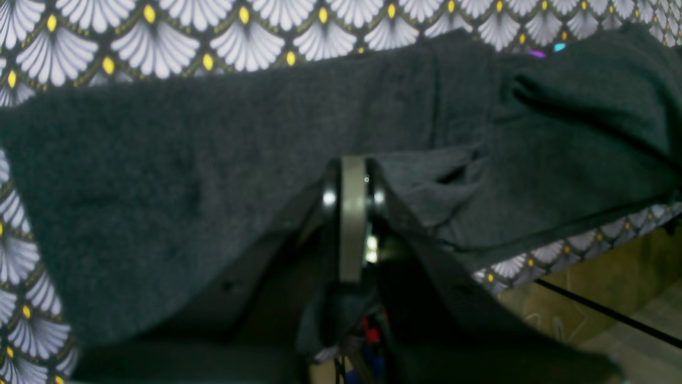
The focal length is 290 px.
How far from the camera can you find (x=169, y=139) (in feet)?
0.43

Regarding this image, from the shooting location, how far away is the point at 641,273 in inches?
59.58

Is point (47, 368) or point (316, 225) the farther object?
point (47, 368)

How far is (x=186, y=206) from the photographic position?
0.458 feet

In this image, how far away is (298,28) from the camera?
14.3 centimetres

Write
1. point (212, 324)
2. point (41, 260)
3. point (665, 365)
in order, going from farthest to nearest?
point (665, 365) → point (41, 260) → point (212, 324)

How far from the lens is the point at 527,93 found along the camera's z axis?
0.608 ft

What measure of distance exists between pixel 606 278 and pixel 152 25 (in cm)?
195.1

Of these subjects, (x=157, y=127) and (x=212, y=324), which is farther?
(x=157, y=127)

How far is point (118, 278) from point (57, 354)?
0.147ft

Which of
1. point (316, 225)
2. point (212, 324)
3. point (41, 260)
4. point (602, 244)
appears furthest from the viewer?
point (602, 244)

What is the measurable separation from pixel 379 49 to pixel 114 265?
17.0cm

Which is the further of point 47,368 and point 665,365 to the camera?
point 665,365

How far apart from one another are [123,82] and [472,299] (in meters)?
0.15

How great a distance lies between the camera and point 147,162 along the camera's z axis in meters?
0.13

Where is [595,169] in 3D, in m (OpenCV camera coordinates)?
(0.189, -0.019, 0.217)

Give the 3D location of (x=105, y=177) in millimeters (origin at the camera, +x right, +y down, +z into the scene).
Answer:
(-105, -8, 125)

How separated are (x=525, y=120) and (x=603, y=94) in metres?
0.06

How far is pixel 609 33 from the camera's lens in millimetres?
215

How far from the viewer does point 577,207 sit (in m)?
0.21

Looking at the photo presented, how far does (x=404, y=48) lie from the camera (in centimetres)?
16.1

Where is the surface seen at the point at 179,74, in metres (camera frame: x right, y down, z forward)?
(-0.075, -0.054, 0.129)
